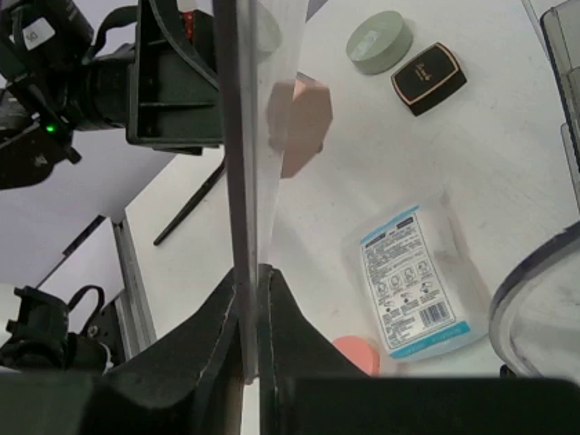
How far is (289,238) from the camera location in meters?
0.590

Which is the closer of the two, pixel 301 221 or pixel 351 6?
pixel 301 221

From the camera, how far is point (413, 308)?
0.401m

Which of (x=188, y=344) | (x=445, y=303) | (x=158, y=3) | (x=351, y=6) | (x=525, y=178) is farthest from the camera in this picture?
(x=351, y=6)

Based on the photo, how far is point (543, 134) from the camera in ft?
1.507

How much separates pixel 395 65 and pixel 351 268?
26.1 cm

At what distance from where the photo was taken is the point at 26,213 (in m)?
0.854

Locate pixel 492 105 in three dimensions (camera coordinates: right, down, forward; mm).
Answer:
(190, -105, 511)

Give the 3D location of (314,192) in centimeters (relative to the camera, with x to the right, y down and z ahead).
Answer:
(2.7, -2.8, 60.4)

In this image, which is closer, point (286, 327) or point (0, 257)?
point (286, 327)

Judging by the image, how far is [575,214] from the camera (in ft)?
1.342

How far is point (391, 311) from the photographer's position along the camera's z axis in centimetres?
41.1

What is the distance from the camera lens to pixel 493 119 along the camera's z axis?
0.501m

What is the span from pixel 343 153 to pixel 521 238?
0.238 meters

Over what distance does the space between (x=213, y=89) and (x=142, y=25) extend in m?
0.061

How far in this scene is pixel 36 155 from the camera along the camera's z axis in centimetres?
41.4

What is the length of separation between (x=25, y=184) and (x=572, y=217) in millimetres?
426

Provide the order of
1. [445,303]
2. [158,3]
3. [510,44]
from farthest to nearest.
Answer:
[510,44] > [445,303] > [158,3]

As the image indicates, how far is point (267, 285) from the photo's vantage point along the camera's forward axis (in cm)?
12.5

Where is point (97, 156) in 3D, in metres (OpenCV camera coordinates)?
(-0.303, -0.096, 0.843)

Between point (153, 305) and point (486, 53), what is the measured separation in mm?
483

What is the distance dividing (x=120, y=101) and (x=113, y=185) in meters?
0.525

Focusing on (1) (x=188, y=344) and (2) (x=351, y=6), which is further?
(2) (x=351, y=6)
